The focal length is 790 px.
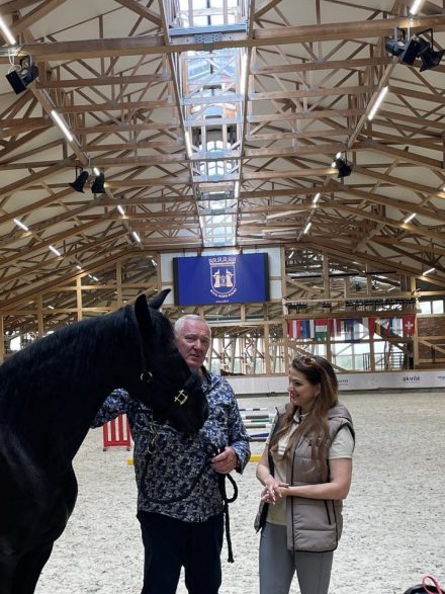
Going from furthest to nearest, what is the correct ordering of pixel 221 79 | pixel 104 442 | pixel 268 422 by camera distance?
1. pixel 221 79
2. pixel 104 442
3. pixel 268 422

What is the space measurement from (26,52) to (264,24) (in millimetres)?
5023

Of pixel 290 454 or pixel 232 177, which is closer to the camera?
pixel 290 454

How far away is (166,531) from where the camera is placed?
119 inches

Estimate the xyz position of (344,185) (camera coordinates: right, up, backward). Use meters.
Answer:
(3.50, 3.22, -24.23)

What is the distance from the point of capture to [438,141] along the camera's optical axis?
1955 cm

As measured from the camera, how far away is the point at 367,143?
1961cm

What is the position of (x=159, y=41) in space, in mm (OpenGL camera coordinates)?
(-1014, 3937, -12612)

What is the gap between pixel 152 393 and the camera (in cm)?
276

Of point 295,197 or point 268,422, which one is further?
point 295,197

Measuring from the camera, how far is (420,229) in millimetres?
27850

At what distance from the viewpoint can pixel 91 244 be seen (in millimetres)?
31459

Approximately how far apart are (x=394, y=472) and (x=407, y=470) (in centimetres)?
20

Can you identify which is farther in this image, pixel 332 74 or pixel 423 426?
pixel 332 74

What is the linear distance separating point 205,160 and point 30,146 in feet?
14.4

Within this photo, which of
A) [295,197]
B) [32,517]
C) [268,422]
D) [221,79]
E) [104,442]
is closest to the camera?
[32,517]

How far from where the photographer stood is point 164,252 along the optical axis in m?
31.4

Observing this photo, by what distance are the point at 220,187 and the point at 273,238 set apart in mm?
7827

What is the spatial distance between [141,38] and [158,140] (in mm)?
9189

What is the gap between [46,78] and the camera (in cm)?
1455

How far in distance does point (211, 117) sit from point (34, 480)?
613 inches

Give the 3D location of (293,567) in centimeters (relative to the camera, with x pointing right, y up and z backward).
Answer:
(27, -104, -303)

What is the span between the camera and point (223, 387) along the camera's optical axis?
10.7 feet
